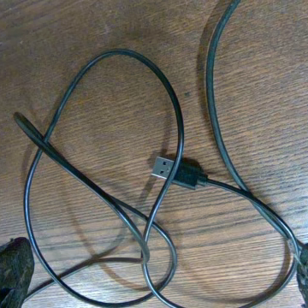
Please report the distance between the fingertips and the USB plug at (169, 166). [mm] 85 millimetres
